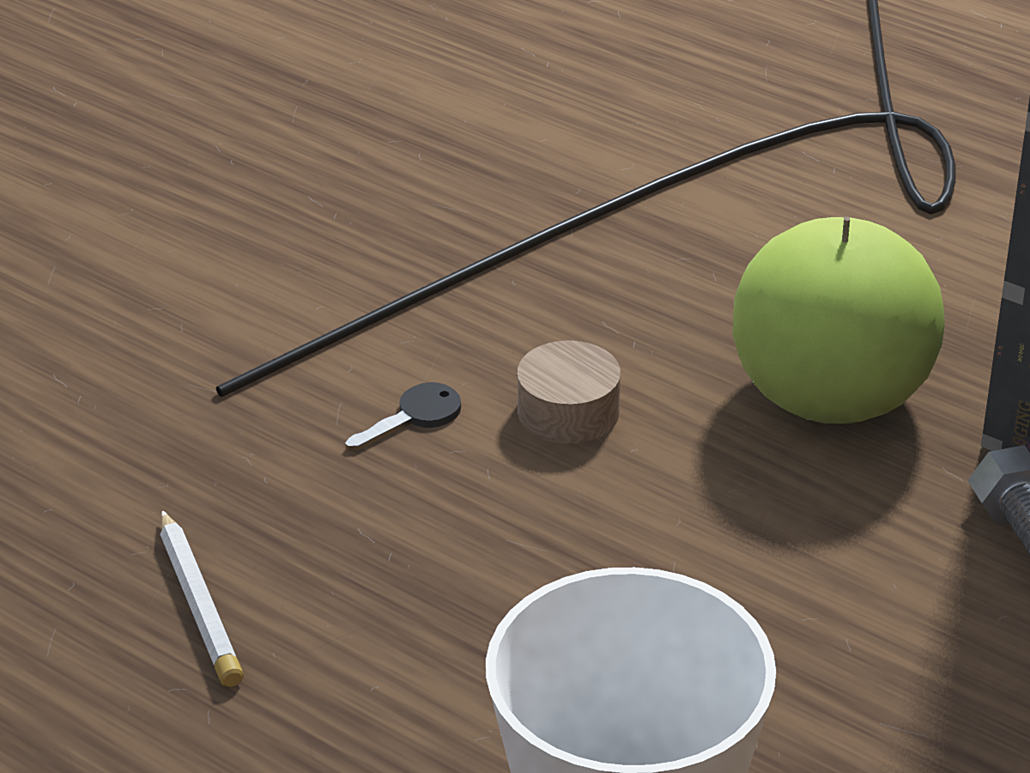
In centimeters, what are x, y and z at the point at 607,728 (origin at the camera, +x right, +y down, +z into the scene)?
(3.1, 11.4, 81.7)

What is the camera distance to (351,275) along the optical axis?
1058mm

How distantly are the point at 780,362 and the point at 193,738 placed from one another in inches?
10.44

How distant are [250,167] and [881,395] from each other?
0.337m

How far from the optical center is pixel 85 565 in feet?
3.000

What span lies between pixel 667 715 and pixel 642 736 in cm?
1.3

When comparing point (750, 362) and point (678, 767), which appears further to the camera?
point (750, 362)

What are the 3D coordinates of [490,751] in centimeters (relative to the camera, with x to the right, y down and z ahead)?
(-0.8, 12.4, 83.9)

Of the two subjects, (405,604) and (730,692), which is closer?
(730,692)

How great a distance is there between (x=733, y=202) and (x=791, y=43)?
0.472ft

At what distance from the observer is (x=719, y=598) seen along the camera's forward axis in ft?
2.557

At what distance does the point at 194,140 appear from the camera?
1144mm

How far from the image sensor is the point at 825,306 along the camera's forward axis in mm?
927

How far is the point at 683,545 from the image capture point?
920mm

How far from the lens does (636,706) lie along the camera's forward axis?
813 mm

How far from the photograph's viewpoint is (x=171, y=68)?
119.5 centimetres

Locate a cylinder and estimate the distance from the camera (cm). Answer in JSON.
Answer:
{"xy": [568, 392], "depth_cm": 96.1}

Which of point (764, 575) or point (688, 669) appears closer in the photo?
point (688, 669)
